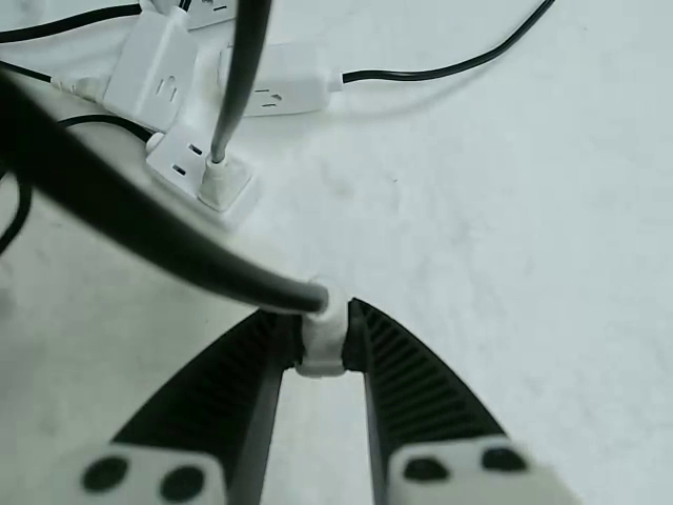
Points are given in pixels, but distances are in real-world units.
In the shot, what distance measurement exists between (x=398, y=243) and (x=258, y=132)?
90 millimetres

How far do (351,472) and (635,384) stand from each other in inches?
5.05

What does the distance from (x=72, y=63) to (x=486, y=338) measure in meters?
0.250

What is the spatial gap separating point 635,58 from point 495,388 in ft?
0.594

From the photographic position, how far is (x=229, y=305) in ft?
0.727

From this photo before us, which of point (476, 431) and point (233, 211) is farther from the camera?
point (233, 211)

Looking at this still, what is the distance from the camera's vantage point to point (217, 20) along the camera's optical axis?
247mm

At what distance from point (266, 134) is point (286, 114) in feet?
0.047

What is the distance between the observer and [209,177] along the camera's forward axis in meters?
0.201

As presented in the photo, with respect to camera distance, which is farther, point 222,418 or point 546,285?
point 546,285

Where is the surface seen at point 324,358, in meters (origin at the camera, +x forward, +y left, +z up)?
(0.124, 0.002, -0.029)

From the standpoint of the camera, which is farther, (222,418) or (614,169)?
(614,169)

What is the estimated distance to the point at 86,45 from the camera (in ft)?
0.834

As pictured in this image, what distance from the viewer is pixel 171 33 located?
8.43 inches

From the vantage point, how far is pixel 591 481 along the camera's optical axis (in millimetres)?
199

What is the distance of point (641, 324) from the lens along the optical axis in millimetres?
212

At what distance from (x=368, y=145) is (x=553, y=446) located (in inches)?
6.22

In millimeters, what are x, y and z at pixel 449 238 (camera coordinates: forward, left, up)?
(225, -56, 3)

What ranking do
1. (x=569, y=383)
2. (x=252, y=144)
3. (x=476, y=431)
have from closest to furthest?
(x=476, y=431), (x=569, y=383), (x=252, y=144)

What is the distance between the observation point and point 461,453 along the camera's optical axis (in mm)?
76

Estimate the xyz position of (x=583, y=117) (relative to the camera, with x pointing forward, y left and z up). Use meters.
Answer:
(0.236, -0.124, 0.063)

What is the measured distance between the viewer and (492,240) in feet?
0.735

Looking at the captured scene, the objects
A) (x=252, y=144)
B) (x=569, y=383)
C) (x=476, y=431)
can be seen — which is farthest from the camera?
(x=252, y=144)
